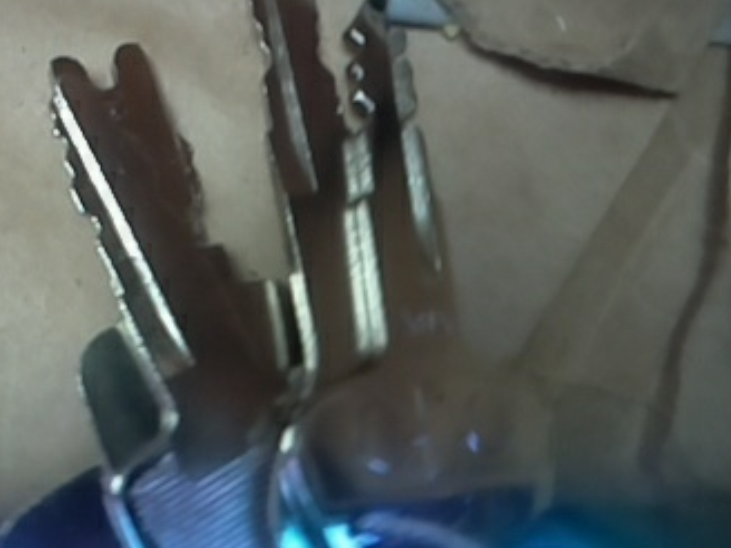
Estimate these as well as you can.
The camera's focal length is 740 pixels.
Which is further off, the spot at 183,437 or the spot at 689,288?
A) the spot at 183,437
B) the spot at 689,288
B
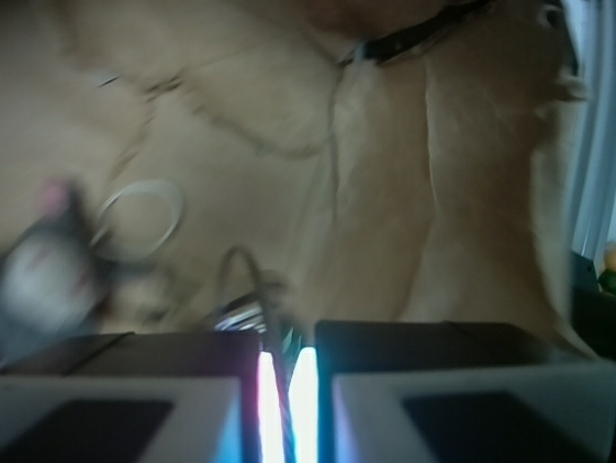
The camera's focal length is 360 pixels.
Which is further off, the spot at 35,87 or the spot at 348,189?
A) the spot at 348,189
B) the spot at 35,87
A
